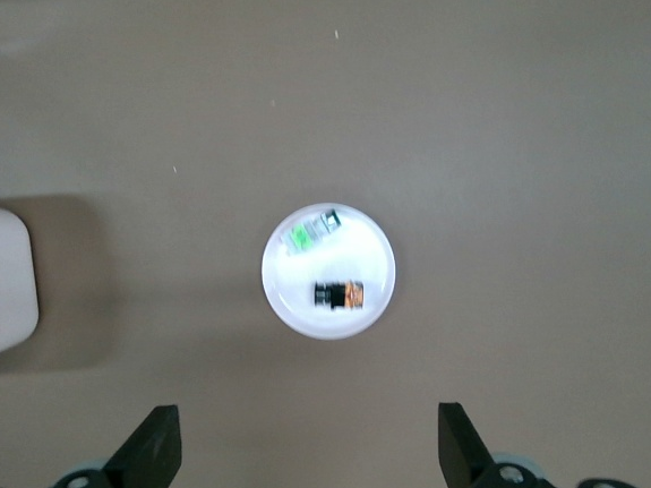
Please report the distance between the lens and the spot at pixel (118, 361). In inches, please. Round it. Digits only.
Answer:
25
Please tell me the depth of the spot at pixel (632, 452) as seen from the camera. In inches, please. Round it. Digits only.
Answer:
24
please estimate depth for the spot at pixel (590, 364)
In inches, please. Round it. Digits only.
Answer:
24
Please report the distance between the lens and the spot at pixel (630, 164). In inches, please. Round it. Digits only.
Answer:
23
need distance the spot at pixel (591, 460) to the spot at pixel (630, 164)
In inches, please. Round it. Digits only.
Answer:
17
